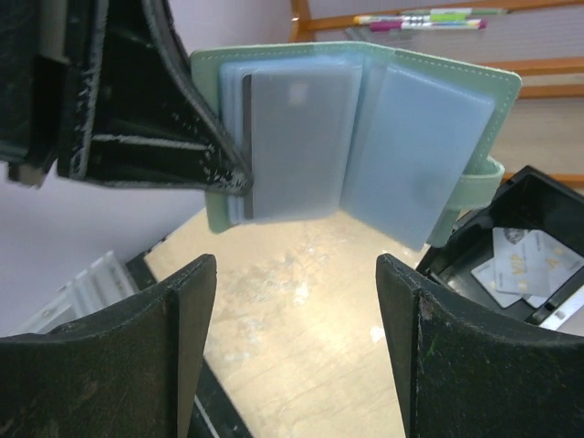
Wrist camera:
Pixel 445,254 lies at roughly 0.404 m from the camera.
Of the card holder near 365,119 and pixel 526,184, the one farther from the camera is pixel 526,184.
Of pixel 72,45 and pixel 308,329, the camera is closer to pixel 72,45.
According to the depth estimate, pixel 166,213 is 0.608 m from the camera.
